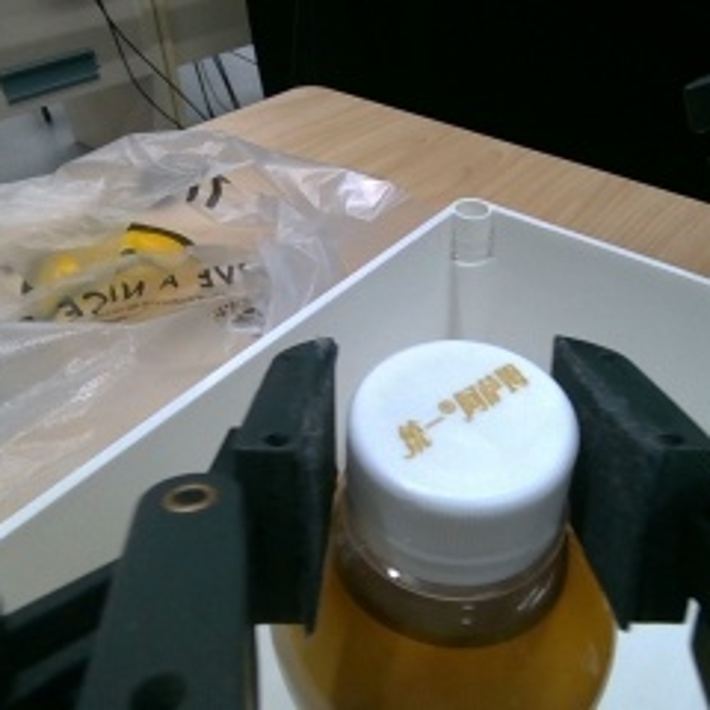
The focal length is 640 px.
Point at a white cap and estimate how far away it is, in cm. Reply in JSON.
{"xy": [460, 448], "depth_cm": 8.0}
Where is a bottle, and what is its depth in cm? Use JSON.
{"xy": [465, 622], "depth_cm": 8.2}
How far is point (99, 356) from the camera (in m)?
0.198
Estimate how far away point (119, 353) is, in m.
0.199
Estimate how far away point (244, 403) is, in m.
0.224
